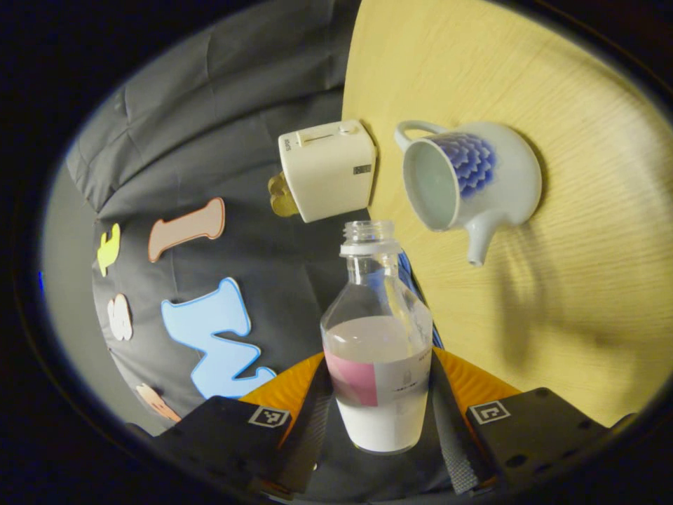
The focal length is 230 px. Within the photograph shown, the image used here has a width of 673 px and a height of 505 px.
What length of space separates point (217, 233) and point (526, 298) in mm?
642

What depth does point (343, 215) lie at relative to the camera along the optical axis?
1.794ft

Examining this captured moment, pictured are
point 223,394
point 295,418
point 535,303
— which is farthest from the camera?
point 223,394

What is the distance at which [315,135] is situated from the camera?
1.036 feet

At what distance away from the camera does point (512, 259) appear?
0.461ft

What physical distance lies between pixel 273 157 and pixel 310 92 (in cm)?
21.8

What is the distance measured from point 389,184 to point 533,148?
0.975ft

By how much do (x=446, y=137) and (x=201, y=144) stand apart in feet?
1.830

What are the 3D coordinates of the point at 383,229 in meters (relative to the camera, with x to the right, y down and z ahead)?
(0.022, -0.013, 0.105)

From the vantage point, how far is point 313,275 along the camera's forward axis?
1.681ft

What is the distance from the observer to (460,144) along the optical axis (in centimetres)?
8.1

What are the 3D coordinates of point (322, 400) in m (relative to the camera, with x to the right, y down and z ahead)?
(-0.011, 0.085, 0.091)

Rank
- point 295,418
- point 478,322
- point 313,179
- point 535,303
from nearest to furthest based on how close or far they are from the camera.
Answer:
point 295,418, point 535,303, point 478,322, point 313,179

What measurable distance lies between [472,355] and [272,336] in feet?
1.381

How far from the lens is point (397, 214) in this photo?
0.383m

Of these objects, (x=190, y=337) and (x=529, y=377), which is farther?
(x=190, y=337)

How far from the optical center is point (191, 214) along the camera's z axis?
1.873 ft

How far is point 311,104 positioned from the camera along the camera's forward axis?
0.453m

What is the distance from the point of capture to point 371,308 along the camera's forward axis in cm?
10.0

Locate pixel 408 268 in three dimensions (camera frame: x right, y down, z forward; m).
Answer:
(0.131, 0.033, 0.393)

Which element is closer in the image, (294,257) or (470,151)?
(470,151)

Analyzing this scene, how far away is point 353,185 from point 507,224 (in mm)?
334

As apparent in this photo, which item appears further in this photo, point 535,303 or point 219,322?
point 219,322
